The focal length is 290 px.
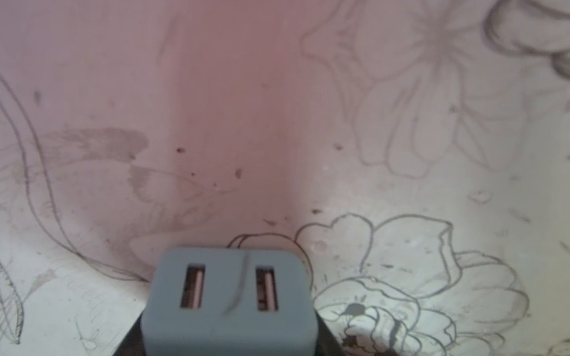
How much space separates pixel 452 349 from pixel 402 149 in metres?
0.083

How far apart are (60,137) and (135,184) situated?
20 millimetres

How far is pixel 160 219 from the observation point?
7.7cm

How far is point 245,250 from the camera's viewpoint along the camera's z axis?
0.084 meters

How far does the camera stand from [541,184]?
8.1 centimetres

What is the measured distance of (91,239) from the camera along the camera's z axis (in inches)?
3.09

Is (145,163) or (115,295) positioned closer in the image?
(145,163)

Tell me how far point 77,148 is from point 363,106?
0.219 feet

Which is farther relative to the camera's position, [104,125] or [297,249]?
[297,249]

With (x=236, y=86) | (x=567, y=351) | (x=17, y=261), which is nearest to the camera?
(x=236, y=86)

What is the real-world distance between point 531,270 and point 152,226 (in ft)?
0.352

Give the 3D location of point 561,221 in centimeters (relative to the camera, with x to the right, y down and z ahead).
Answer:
(6.8, 0.9, 8.8)

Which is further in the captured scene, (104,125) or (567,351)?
(567,351)

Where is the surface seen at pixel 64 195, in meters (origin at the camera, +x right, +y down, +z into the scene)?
(-0.059, 0.005, 0.069)

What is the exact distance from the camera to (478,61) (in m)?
0.063

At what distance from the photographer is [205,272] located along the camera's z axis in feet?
0.255

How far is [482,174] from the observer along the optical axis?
7.8 centimetres

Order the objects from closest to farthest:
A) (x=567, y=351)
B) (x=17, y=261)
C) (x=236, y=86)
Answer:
(x=236, y=86), (x=17, y=261), (x=567, y=351)

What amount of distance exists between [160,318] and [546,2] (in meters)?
0.097

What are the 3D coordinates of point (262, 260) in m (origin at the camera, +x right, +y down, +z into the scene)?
(-0.007, 0.021, 0.083)

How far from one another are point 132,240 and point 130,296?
25 millimetres

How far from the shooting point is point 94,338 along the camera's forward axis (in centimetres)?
10.5

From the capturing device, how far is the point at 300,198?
0.077 m
